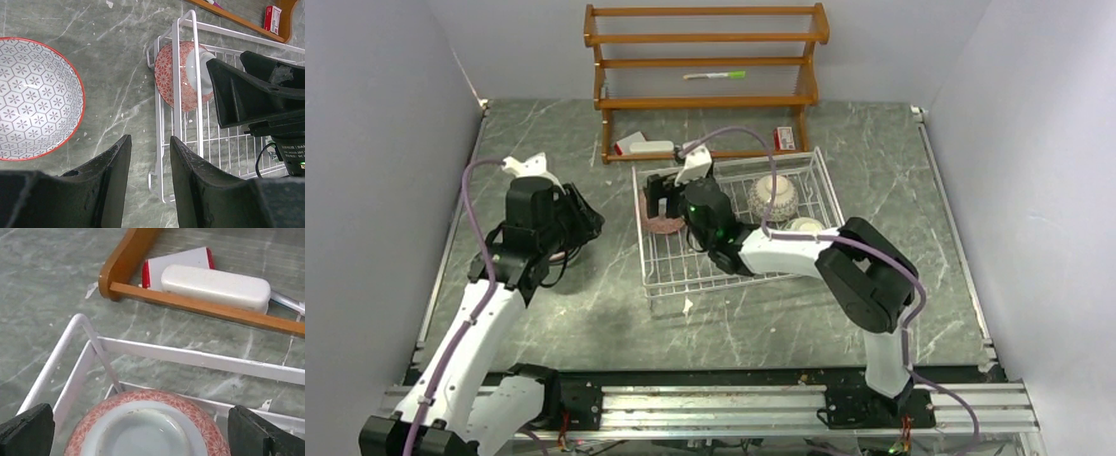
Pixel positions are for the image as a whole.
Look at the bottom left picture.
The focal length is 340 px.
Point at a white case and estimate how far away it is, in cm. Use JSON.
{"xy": [215, 287], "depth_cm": 31.4}
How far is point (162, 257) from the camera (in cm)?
36.8
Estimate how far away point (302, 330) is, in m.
0.292
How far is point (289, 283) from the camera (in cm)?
35.2
